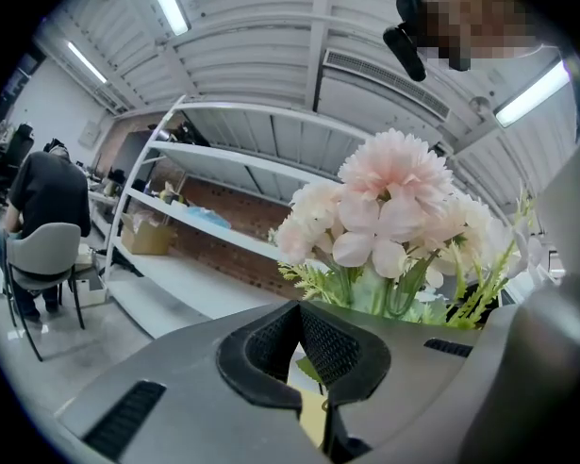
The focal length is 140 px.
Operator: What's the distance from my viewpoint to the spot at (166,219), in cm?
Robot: 132.1 centimetres
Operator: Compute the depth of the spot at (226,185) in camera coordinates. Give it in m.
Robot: 1.332 metres
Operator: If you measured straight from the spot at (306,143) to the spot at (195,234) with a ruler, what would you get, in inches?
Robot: 54.2 inches
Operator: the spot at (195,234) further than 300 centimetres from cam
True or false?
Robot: false
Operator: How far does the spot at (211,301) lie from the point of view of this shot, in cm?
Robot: 74.0 centimetres
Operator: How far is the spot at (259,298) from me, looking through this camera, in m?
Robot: 1.051 metres
